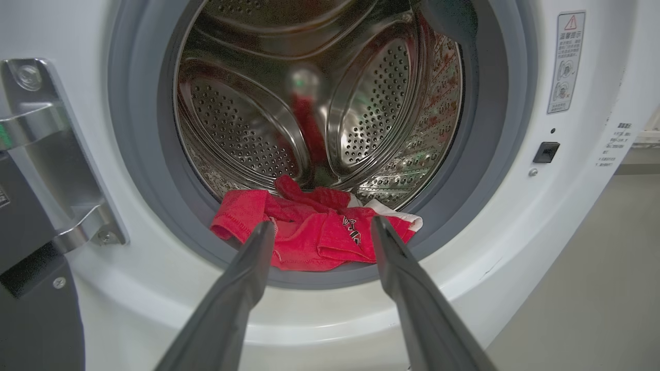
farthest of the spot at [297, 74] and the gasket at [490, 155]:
spot at [297, 74]
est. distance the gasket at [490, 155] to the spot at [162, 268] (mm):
305
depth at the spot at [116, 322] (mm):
220
